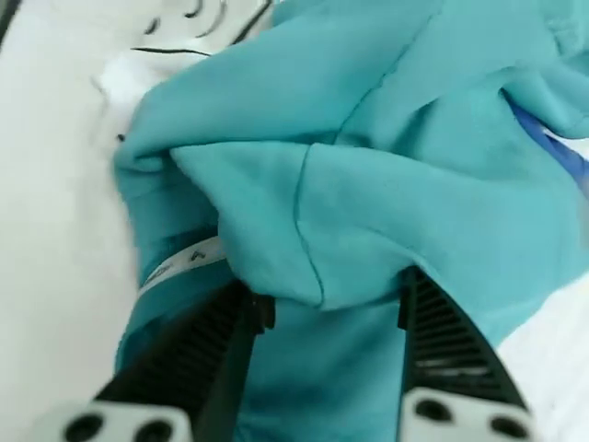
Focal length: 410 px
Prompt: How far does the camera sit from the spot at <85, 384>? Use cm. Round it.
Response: 27

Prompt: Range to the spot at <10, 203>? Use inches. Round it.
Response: 11

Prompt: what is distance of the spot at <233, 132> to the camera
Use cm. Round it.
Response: 12

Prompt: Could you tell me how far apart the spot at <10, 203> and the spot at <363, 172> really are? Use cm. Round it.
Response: 27

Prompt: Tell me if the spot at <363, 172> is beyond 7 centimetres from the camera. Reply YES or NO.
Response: YES

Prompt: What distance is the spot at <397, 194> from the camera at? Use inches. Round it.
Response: 5

